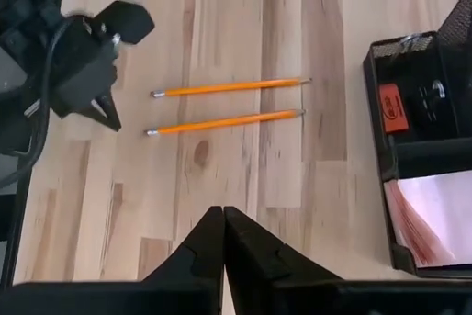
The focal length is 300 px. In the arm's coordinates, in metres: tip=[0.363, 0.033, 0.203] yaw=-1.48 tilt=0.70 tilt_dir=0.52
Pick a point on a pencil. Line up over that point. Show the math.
Pencil: pixel (239, 120)
Going straight down, the gripper lands at: (278, 235)
Offset right in the picture ≈ -0.034 m
Offset up in the picture ≈ 0.125 m
Picture right, in the arm's axes = (cos(yaw), sin(yaw)) = (cos(-1.48), sin(-1.48)) = (0.091, -0.996)
Picture up, in the arm's axes = (-sin(yaw), cos(yaw)) = (0.996, 0.091)
Move = offset right × picture right + offset up × picture up = -0.034 × (0.091, -0.996) + 0.125 × (0.996, 0.091) = (0.121, 0.045) m
Goal = tip + move = (0.363, 0.033) + (0.121, 0.045) = (0.484, 0.078) m
Distance to move = √(0.121² + 0.045²) = 0.129 m
Lined up before the move (within 0.02 m)? 0.129 ≥ 0.02, so no
